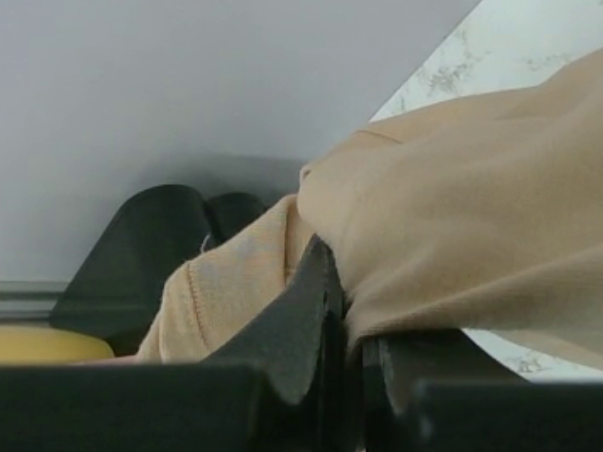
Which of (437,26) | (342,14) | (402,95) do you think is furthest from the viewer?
(402,95)

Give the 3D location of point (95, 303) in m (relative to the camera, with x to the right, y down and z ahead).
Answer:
(-0.152, 0.057, 0.517)

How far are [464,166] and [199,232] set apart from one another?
37.5 cm

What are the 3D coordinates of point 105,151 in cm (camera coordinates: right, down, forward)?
(-14.3, -5.5, 49.8)

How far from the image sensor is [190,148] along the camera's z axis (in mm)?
528

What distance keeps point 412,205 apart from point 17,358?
377mm

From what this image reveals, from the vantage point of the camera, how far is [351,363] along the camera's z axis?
7.9 cm

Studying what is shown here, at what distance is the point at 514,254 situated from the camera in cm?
11.9

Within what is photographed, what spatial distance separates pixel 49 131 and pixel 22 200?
77 millimetres

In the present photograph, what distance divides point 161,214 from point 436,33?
252mm

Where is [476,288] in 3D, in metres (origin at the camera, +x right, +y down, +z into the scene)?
(0.028, 0.010, 0.107)

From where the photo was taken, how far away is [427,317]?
9.3 cm

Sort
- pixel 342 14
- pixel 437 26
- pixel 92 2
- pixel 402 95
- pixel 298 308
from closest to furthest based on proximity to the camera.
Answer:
pixel 298 308 → pixel 92 2 → pixel 342 14 → pixel 437 26 → pixel 402 95

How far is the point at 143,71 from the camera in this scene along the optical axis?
0.445 m

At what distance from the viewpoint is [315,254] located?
12.5 cm

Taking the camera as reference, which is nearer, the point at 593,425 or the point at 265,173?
the point at 593,425

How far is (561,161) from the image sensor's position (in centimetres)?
13.2

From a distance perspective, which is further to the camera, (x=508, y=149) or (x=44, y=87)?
(x=44, y=87)

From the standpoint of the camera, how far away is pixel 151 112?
479 millimetres

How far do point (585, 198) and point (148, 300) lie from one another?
1.222 feet

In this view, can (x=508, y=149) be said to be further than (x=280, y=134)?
No

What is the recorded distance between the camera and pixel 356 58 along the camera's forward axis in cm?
50.3

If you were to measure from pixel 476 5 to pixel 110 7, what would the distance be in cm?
27.3
